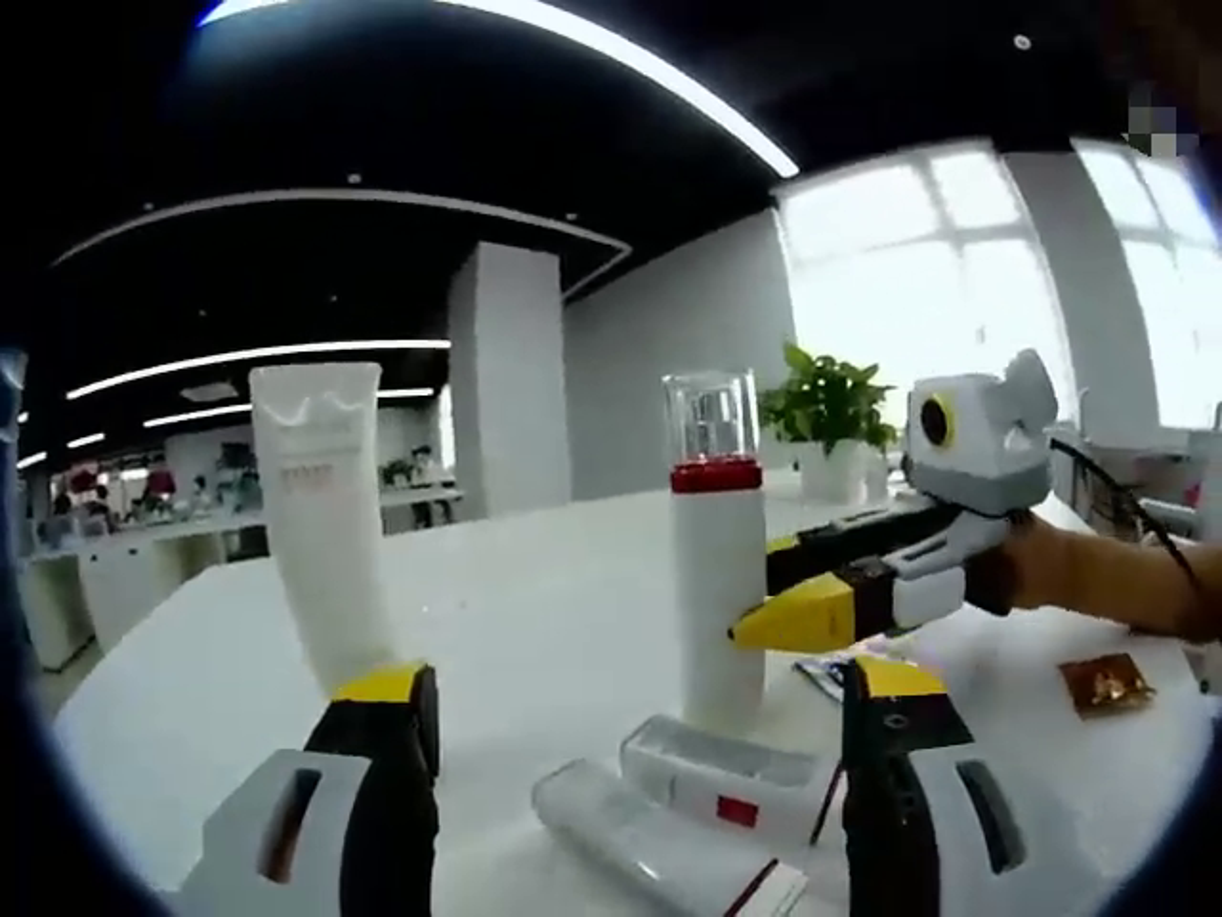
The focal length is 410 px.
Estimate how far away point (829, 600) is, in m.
0.131
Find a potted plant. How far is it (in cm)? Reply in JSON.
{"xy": [825, 409], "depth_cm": 87.7}
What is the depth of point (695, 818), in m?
0.113
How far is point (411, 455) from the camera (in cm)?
443.2
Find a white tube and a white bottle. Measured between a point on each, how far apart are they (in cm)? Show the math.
White tube: at (316, 409), depth ≈ 12.3 cm
White bottle: at (718, 533), depth ≈ 15.1 cm
Difference across the image ≈ 16.5 cm
Depth difference = 15.1 - 12.3 = 2.8 cm
Distance = √(difference across the image² + depth difference²) = √(16.5² + 2.8²) = 16.7 cm
